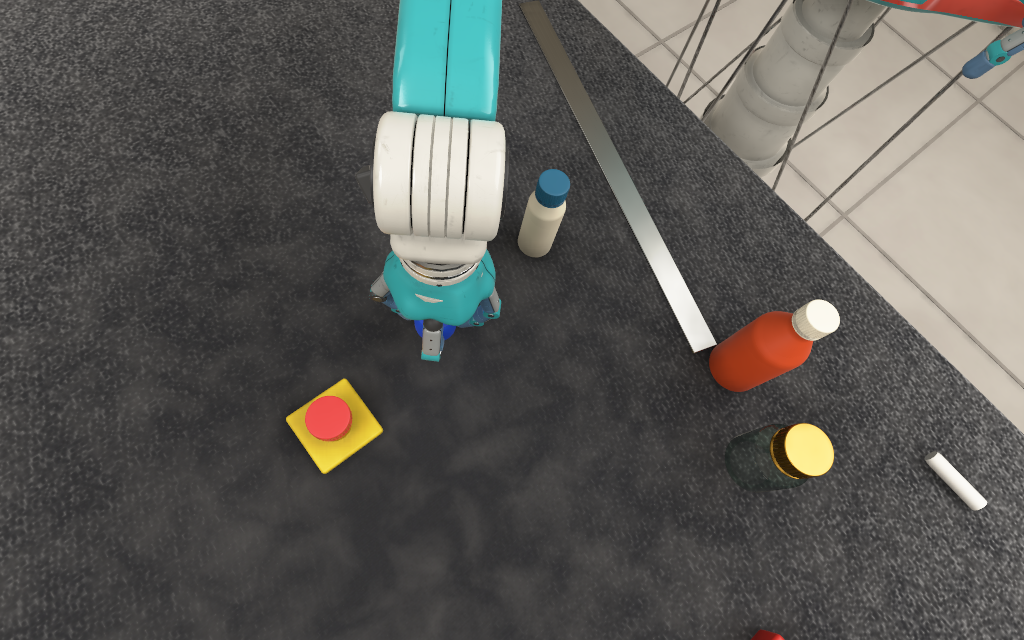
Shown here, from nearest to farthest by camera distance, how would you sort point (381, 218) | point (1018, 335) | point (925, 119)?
point (381, 218) < point (1018, 335) < point (925, 119)

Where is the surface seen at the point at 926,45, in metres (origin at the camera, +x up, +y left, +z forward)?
(0.981, -1.482, 1.987)

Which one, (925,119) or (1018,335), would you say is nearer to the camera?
(1018,335)

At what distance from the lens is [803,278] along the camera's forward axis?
25.54 inches

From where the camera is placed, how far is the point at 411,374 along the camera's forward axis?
0.549 metres

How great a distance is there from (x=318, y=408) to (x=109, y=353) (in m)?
0.216

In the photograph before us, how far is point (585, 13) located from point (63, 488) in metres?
0.796

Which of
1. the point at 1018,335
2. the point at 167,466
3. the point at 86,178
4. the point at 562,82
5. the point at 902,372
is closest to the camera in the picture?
the point at 167,466

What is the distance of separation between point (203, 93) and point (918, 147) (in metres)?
2.058

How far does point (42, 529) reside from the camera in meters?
0.463

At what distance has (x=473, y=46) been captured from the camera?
1.004 ft

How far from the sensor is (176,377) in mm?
520

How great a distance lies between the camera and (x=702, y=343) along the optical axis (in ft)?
1.964

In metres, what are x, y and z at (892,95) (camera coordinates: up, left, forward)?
(0.756, -1.282, 1.873)

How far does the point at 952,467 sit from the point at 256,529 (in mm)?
680

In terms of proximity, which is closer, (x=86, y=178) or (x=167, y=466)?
(x=167, y=466)

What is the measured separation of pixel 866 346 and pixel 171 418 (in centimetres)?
72.3

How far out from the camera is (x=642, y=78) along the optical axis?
2.395ft

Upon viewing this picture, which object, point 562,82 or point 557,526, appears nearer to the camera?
point 557,526

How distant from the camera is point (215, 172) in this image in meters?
0.602

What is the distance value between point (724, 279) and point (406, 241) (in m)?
0.426

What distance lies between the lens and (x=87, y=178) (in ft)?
1.907

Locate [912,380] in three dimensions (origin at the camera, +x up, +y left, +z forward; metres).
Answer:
(-0.067, -0.445, 0.618)
